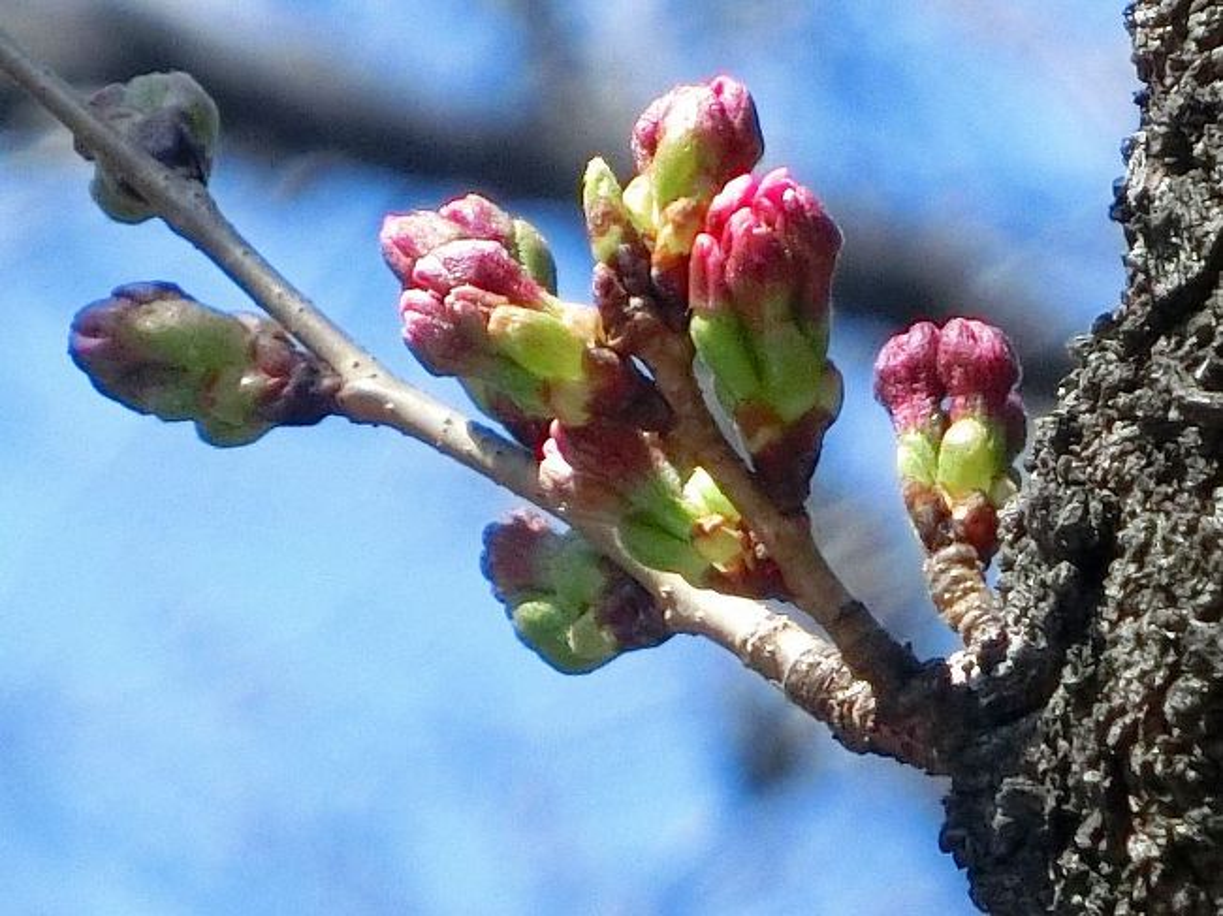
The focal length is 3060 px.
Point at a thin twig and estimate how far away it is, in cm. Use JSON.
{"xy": [778, 527], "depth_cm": 15.8}
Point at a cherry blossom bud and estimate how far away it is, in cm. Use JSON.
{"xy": [768, 324], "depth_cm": 15.6}
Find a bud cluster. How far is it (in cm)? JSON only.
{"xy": [507, 322], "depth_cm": 16.1}
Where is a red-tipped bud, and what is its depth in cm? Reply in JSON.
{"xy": [467, 228], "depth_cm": 16.8}
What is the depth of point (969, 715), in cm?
15.0
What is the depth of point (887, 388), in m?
0.17
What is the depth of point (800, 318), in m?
0.16
